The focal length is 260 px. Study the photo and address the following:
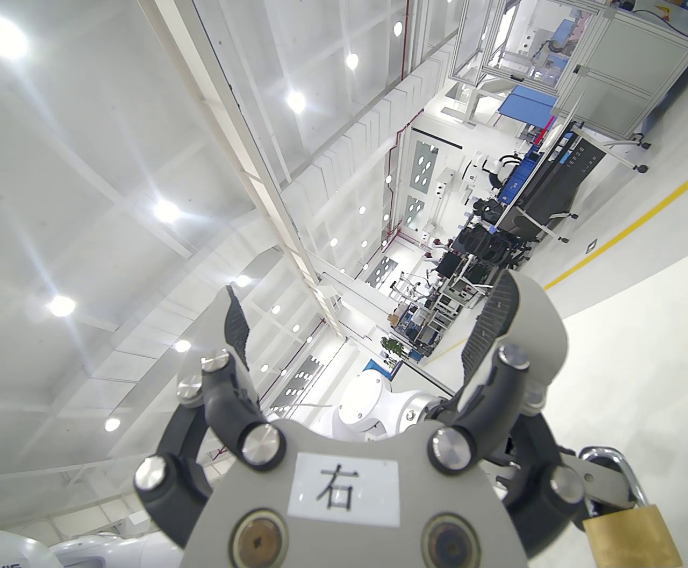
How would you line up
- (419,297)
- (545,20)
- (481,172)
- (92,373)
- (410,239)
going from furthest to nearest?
(410,239), (419,297), (481,172), (92,373), (545,20)

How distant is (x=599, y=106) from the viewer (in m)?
2.113

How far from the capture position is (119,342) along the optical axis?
3008 millimetres

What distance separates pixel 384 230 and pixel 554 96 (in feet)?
15.731

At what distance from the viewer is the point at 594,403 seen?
312mm

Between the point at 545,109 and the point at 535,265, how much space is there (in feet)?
14.369

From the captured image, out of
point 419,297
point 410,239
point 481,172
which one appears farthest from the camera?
point 410,239

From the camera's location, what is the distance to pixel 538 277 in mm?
3071

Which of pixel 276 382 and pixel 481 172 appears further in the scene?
pixel 276 382

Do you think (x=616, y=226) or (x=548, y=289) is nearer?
(x=616, y=226)

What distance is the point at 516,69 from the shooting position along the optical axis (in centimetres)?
243.9

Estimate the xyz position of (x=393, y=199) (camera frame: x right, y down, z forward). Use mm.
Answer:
(1355, -1872, 6856)

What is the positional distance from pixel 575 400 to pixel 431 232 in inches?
263.36

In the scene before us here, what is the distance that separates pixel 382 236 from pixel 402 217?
0.762 metres

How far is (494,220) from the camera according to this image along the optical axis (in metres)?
4.270

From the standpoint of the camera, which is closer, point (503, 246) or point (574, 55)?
point (574, 55)

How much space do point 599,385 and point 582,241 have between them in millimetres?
2909

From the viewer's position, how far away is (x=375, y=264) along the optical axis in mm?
6883

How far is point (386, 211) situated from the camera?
22.864 ft

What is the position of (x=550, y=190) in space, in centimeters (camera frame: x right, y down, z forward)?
(224.1, -84.8, 265.3)

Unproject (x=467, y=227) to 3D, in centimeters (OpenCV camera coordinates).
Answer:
(228.9, -78.0, 466.3)

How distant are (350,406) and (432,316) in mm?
6245

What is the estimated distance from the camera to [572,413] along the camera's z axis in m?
0.344
